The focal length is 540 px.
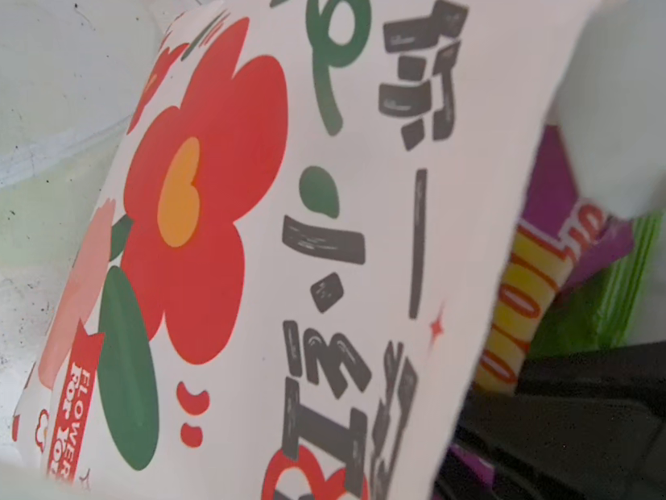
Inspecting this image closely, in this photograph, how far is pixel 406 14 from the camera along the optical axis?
0.107 metres

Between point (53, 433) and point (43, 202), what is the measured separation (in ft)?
0.575

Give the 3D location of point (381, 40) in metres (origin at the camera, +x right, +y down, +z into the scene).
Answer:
(0.010, -0.040, 0.112)

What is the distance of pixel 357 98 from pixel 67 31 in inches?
13.14

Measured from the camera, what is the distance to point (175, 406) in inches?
6.53

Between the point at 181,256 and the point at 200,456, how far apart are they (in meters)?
0.057

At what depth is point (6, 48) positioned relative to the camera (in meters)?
0.375

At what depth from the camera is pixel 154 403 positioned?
0.175 m

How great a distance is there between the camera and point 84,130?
14.48 inches

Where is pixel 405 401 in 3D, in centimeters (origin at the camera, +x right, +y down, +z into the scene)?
(1.3, 2.4, 9.2)

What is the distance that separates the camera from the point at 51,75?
37.3cm

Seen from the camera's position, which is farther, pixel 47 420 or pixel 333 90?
pixel 47 420

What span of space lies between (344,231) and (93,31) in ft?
1.097

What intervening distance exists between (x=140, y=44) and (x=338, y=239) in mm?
316

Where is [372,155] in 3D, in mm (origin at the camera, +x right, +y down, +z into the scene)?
(8, -18, 110)

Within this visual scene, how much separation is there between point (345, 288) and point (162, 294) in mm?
90

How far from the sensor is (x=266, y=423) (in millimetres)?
130

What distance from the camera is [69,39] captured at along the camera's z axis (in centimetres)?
37.7

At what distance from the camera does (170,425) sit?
0.547 feet
